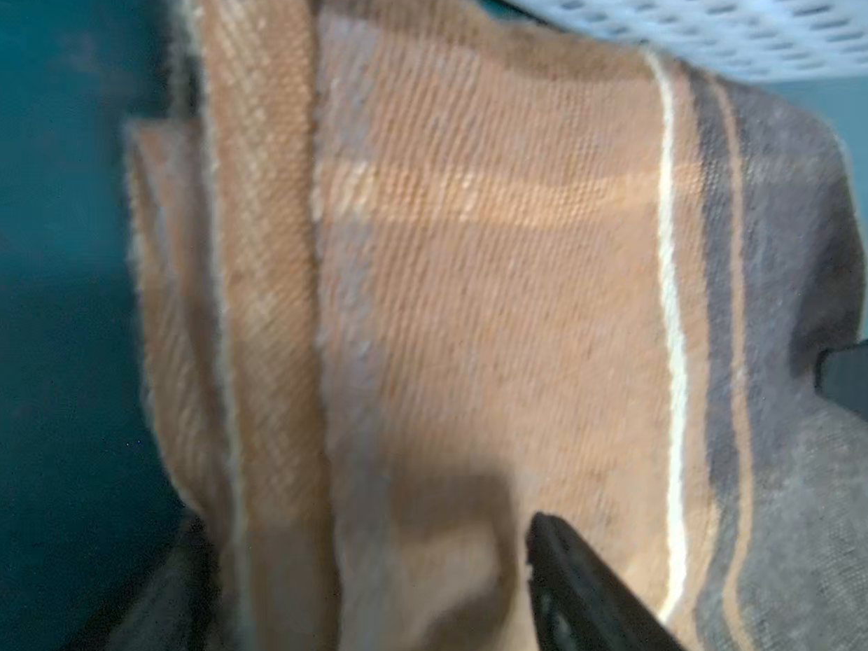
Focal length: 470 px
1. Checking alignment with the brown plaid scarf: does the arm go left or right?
From what I can see, right.
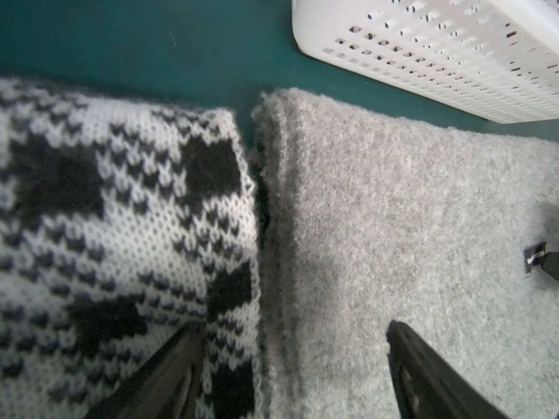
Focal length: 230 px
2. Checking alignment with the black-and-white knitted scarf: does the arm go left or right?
From what I can see, left.
